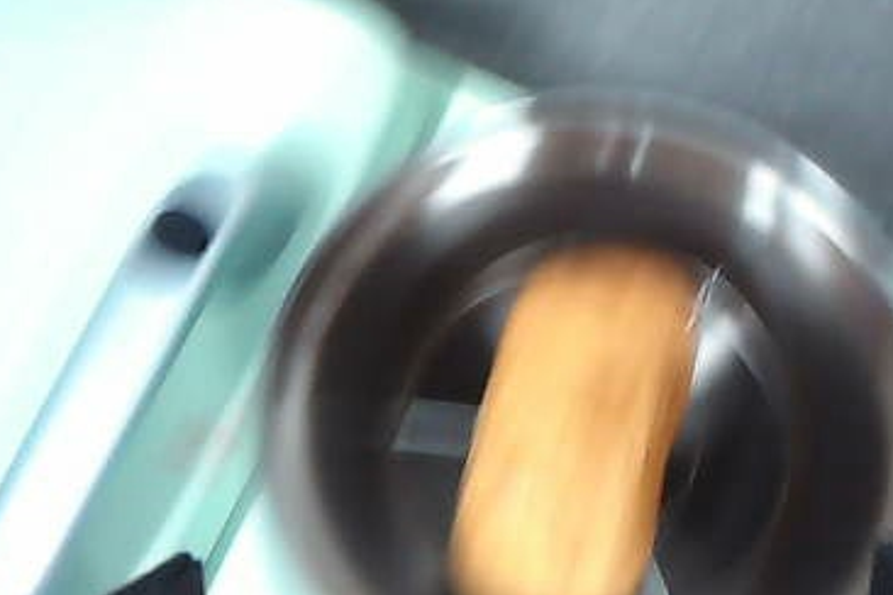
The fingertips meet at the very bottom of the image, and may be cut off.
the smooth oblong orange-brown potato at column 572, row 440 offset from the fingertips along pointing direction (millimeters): 114
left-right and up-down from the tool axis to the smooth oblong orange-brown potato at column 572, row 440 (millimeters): right: 7, then down: 41
